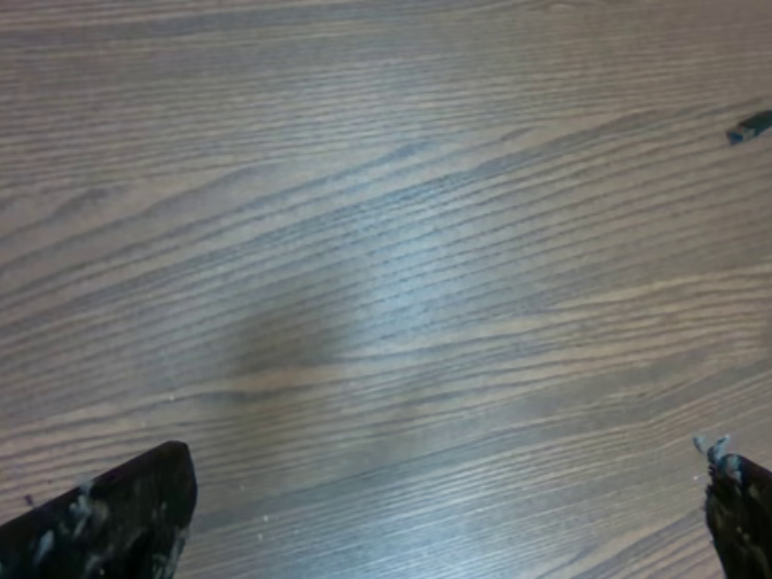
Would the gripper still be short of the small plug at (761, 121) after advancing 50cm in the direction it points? no
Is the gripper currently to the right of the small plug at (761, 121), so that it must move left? no
